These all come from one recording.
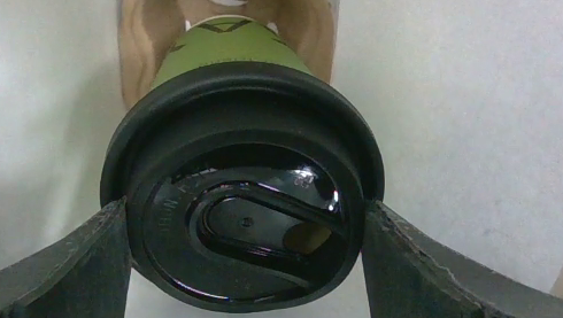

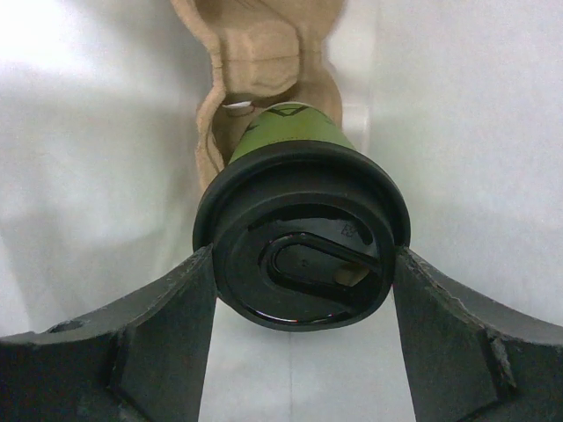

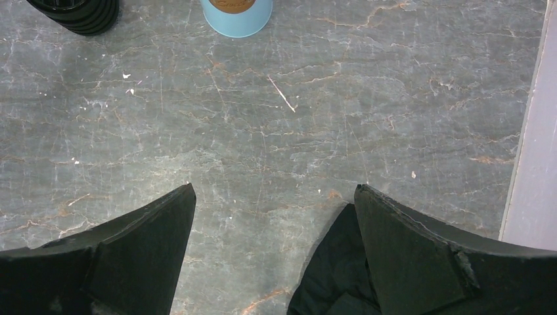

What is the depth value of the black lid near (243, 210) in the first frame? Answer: 14.4 centimetres
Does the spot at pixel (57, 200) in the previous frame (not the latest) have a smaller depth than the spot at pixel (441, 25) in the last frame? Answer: yes
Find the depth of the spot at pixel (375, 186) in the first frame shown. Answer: 14.9 centimetres
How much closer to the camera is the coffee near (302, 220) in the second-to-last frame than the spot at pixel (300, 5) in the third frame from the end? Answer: 9.4 centimetres
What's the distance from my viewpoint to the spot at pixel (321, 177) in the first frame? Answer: 13.9 centimetres
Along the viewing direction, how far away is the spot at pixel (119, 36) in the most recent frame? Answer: 42.2 centimetres
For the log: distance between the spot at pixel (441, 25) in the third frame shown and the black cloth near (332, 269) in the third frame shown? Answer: 40.7 centimetres
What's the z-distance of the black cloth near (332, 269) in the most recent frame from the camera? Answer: 35.8 centimetres
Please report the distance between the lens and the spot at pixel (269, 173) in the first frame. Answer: 13.7 centimetres
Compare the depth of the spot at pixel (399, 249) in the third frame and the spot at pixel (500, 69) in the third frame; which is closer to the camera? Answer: the spot at pixel (399, 249) in the third frame
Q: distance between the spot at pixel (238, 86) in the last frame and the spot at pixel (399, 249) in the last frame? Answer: 36.9 centimetres
